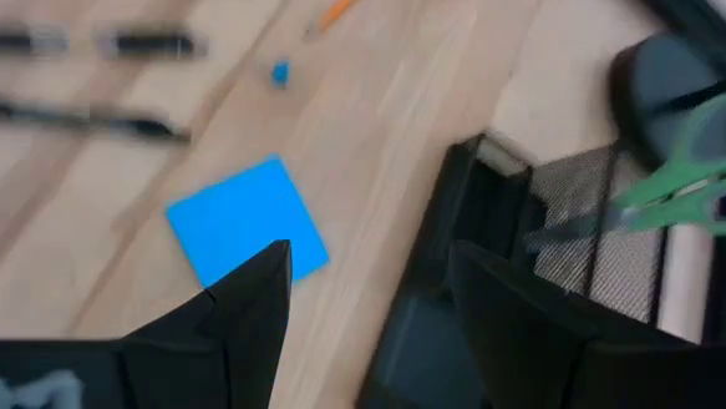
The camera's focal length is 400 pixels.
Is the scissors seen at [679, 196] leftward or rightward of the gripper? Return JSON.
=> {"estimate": "right"}
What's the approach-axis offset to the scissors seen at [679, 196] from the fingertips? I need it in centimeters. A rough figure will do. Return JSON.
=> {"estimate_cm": 12}
